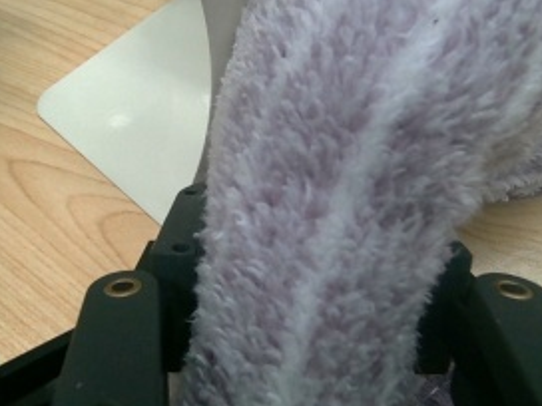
For this image, is the camera closer to pixel <359, 180> or not, when compared with pixel <100, 68>? (Y/N)
Y.

what is distance of pixel <307, 86> to the camera
I need it in inches. Just the number.
2.4

Relative to the camera, is pixel <204, 267> nearer than pixel <88, 98>? (Y/N)
Y.

Is the gap between the camera and the cloth at <389, 114> smaller than 5.6 inches? (Y/N)
Y.

